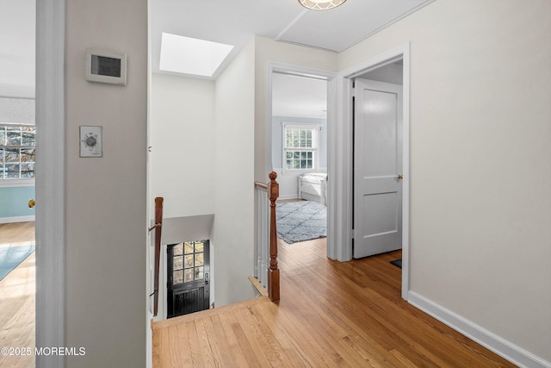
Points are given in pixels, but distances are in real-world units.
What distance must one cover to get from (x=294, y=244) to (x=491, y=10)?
2.97 metres

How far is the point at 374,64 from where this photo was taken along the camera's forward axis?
251 cm

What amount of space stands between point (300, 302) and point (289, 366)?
70 centimetres

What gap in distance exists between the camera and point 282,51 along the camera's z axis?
8.83 feet

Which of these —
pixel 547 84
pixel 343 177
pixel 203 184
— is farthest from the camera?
pixel 203 184

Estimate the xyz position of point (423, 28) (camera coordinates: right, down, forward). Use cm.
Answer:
(113, -119, 204)

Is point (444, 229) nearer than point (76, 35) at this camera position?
No

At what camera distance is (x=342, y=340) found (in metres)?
1.70

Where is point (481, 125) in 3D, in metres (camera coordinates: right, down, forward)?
(1.30, -0.37, 1.68)

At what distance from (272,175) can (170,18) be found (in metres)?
1.63

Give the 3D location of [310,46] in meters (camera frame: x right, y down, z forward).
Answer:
(0.37, -1.44, 2.79)

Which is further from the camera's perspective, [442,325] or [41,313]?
[442,325]

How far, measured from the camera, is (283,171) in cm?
752

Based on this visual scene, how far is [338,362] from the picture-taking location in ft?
4.97

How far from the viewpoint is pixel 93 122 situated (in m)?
1.12

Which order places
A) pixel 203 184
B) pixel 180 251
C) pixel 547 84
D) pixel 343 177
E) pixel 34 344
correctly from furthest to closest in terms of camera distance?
1. pixel 180 251
2. pixel 203 184
3. pixel 343 177
4. pixel 34 344
5. pixel 547 84

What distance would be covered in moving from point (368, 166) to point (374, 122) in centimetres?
51

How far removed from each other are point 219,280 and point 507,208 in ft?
12.4

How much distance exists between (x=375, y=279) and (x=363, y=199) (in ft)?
2.89

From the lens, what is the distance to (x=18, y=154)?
5.17 meters

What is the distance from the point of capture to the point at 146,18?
1193 millimetres

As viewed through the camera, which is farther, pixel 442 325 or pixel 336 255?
pixel 336 255

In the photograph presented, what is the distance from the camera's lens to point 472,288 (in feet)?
5.77
